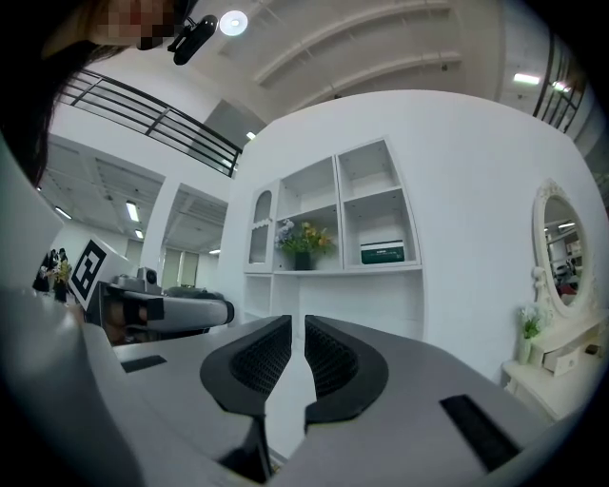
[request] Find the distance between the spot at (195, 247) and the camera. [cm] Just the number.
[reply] 462.6
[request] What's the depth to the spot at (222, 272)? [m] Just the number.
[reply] 1.665
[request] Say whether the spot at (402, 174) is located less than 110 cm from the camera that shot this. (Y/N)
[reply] Y.
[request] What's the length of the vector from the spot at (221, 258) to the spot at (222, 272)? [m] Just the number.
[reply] 0.214
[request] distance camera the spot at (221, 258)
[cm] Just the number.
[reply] 177.3
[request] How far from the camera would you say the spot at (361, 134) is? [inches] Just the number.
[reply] 37.0
